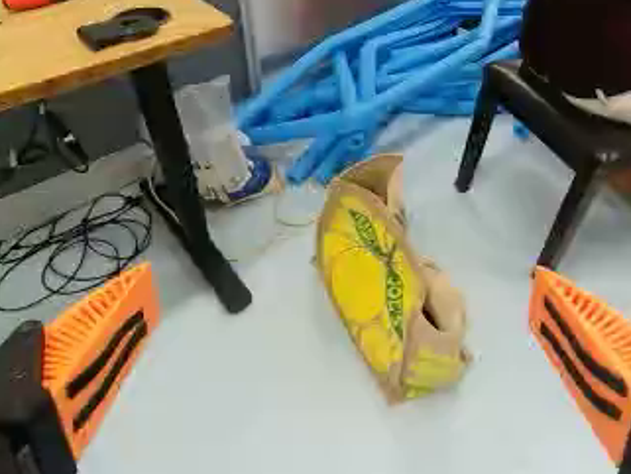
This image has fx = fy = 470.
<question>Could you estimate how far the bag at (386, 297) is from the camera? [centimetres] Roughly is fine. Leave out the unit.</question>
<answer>101</answer>
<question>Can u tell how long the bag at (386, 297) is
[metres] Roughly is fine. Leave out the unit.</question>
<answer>0.50</answer>
